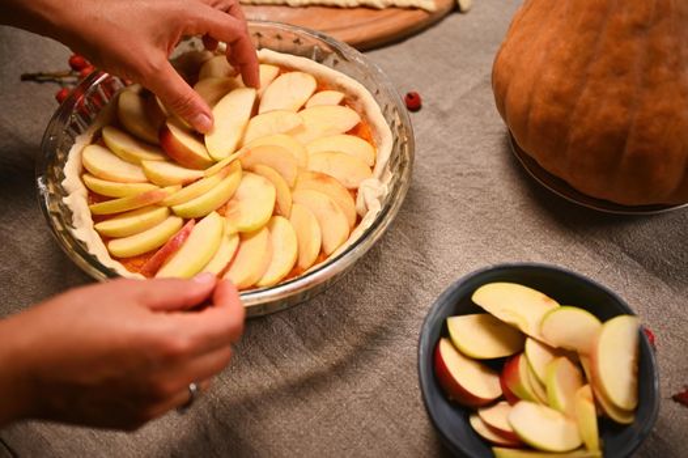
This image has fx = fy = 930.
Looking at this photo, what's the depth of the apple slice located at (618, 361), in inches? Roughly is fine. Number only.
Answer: 22
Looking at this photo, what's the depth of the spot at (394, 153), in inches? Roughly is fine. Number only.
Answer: 29
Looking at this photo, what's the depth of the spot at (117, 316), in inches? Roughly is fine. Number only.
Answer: 20
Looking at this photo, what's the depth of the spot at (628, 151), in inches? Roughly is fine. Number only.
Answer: 27
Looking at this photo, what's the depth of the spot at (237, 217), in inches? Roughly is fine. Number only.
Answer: 27
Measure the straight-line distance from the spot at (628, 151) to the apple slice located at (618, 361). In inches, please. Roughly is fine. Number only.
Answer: 7
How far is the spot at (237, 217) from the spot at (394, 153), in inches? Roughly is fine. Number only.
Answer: 6
